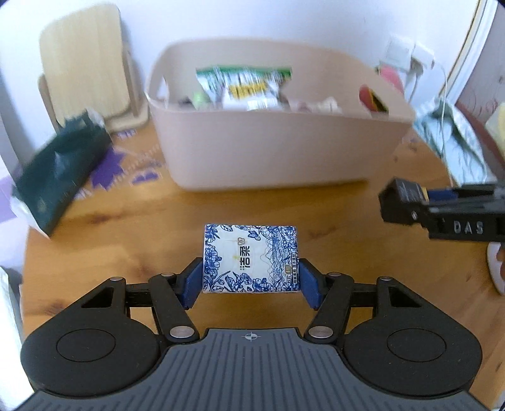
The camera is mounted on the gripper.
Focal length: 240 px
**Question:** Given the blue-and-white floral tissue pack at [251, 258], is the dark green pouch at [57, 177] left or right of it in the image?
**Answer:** left

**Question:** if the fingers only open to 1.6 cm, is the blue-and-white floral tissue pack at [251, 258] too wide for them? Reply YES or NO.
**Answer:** YES

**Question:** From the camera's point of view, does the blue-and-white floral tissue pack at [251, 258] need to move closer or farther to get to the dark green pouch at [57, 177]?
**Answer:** farther

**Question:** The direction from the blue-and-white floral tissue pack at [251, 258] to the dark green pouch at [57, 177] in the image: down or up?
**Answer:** up

